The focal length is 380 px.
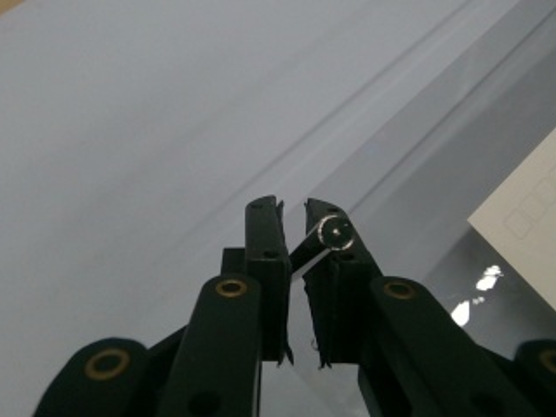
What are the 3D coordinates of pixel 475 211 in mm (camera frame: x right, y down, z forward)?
(98, 1, 194)

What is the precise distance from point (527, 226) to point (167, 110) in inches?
7.72

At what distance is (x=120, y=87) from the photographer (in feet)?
0.710

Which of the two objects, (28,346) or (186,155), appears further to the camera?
(186,155)

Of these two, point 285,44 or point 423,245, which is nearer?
point 423,245

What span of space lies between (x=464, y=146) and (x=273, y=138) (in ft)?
0.336

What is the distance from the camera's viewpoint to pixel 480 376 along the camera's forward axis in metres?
0.053

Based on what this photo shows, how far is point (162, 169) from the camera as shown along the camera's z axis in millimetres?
196

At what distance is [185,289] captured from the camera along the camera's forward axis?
0.567 ft

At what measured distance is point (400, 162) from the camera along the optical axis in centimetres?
20.3

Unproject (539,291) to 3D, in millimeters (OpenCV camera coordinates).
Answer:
(118, 37, 178)

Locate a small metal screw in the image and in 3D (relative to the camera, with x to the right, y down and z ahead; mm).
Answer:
(336,231), at (13, 5, 88)

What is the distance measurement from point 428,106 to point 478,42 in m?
0.062

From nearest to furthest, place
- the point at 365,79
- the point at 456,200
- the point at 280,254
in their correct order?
the point at 280,254, the point at 456,200, the point at 365,79

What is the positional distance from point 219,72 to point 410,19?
126 mm

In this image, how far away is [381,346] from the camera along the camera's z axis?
2.71 inches

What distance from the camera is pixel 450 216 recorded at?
0.632 feet

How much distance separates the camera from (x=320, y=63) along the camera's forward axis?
0.748 feet
